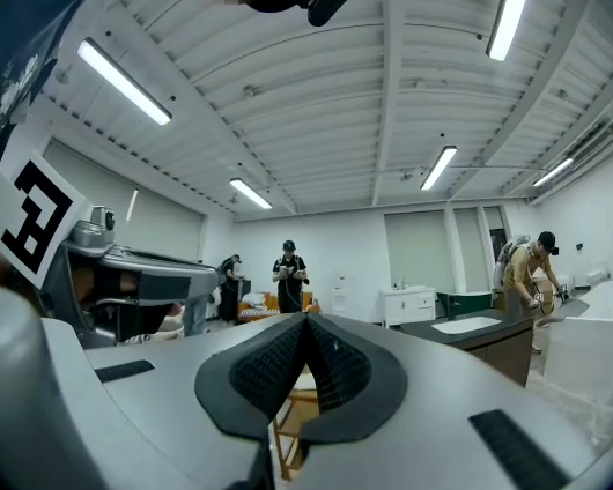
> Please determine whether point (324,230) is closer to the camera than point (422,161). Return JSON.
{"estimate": false}
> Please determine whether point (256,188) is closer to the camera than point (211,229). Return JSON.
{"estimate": true}
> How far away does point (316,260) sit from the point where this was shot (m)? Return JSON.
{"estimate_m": 3.99}
